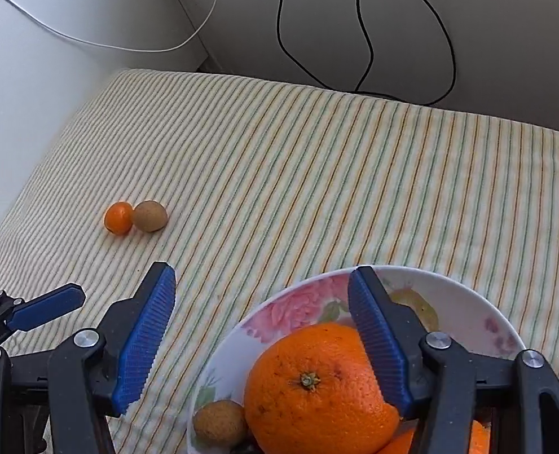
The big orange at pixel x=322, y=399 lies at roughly 0.12m from the camera.
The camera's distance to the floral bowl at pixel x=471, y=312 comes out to 0.15m.
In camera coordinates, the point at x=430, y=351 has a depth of 0.08m.
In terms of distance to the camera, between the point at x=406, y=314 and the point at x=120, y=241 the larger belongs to the point at x=120, y=241.
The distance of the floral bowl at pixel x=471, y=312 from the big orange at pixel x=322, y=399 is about 0.09m.
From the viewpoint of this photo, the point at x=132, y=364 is 0.07m away.
